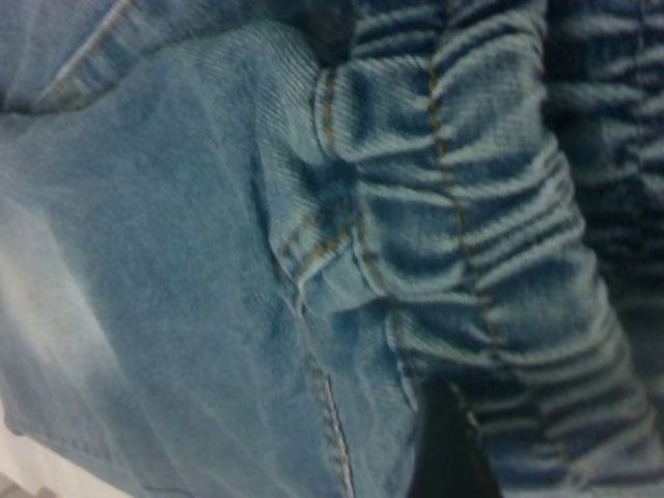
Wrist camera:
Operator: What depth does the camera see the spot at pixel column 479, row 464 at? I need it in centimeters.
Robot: 9.3 cm, roughly.
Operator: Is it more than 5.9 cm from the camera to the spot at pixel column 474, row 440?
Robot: Yes.
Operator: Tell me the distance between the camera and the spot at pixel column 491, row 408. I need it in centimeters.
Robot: The depth is 11.3 cm.
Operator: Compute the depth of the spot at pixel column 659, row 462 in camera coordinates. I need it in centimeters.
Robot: Looks like 11.5 cm.
